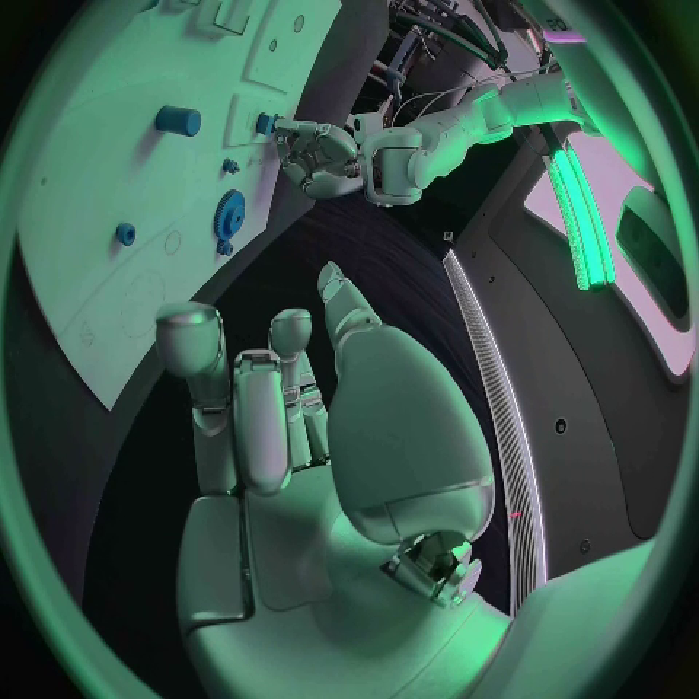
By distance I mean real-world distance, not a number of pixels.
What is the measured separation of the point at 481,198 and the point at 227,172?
10.155 ft

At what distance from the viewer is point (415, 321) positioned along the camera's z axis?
4.453 feet

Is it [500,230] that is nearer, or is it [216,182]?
[216,182]

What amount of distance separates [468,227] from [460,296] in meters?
0.938

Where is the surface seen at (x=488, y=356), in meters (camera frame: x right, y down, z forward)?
(1.349, 0.044, 1.544)

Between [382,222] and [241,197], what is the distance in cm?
215.2

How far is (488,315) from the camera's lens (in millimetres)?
1656

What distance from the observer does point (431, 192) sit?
6.995 ft

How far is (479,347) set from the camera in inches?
65.87

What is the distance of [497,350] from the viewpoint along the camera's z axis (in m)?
1.462

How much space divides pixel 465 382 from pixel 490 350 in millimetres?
482

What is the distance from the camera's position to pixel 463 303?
203.9 cm

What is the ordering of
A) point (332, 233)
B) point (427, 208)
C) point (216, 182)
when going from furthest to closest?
point (427, 208) → point (332, 233) → point (216, 182)

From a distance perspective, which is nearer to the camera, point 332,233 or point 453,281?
point 332,233

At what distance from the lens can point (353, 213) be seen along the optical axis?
5.719 ft

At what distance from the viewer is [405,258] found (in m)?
1.839

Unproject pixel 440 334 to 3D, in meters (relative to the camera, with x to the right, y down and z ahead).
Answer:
(0.788, -0.104, 1.490)

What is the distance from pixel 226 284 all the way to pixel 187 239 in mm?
164

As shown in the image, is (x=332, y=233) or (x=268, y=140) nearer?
(x=268, y=140)

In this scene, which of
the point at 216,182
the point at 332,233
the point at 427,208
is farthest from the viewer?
the point at 427,208

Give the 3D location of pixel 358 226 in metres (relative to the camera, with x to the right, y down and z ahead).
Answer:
(0.136, -0.892, 1.636)

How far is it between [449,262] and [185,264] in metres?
3.008

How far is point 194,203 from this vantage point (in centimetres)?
15.5
